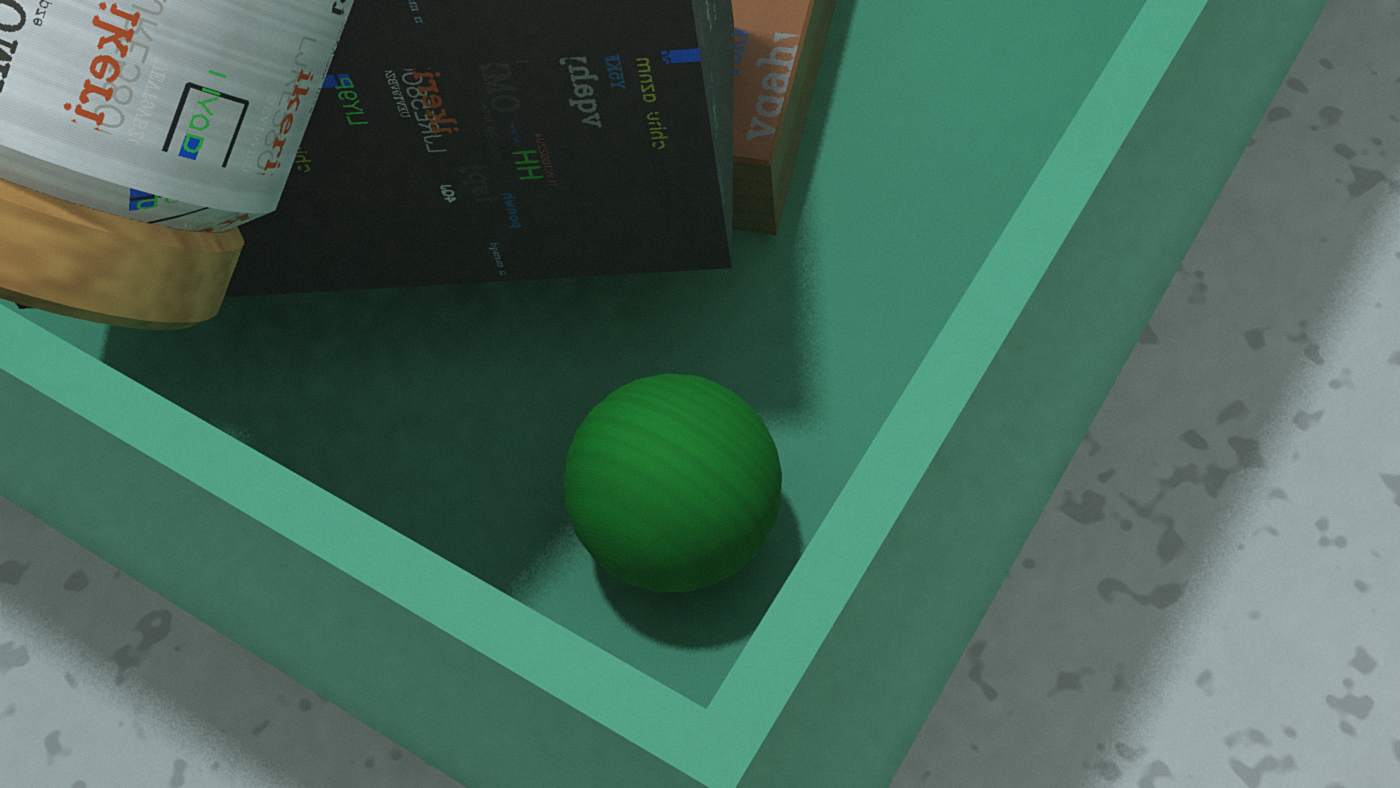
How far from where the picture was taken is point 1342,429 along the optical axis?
1.020 feet

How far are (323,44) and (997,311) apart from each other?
10.3cm

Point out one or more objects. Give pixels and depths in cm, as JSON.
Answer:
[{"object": "ball", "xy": [672, 483], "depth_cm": 27.3}]

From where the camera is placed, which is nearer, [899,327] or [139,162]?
[139,162]

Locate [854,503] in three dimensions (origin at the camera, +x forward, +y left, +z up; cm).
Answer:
(18.1, -1.7, -1.2)

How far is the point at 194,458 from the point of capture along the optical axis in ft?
0.63

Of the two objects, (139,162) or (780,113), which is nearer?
(139,162)

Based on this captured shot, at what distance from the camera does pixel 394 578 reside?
181 millimetres

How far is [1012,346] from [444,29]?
0.11 m

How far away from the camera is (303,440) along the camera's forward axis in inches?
12.85

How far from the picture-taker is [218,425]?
1.082 ft

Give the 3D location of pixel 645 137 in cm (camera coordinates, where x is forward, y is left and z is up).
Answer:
(26.9, 0.9, 4.3)

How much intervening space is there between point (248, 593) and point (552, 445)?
0.09m

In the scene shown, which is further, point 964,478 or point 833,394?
point 833,394

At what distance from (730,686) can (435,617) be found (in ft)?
0.11

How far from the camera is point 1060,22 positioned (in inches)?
14.25

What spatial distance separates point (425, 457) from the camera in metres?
0.32

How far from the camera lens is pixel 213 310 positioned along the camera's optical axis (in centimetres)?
23.6
